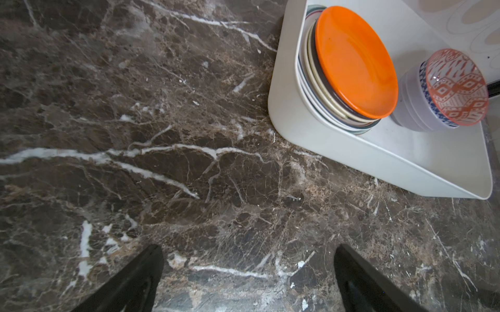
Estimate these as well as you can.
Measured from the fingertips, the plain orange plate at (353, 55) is twenty-seven centimetres away.
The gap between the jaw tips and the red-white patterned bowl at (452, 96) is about forty-four centimetres.
